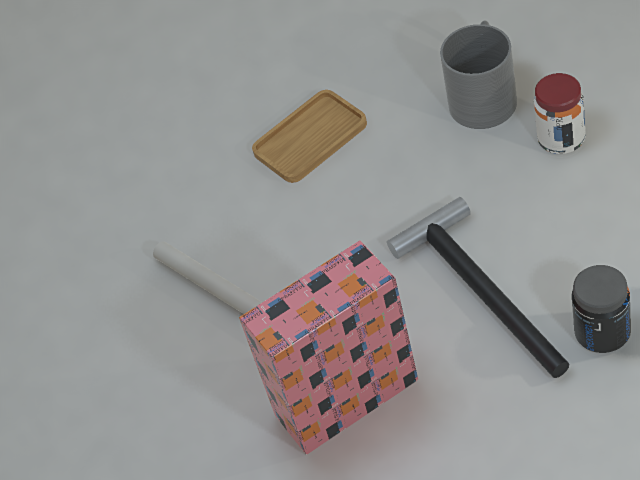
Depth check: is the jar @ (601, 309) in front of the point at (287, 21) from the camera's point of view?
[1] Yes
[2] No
[1] Yes
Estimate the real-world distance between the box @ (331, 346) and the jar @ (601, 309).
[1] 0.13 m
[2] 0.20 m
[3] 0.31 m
[3] 0.31 m
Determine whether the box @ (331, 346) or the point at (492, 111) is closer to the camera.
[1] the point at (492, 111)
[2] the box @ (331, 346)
[2] the box @ (331, 346)
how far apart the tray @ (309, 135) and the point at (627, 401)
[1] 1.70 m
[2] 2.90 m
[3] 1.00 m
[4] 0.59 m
[4] 0.59 m
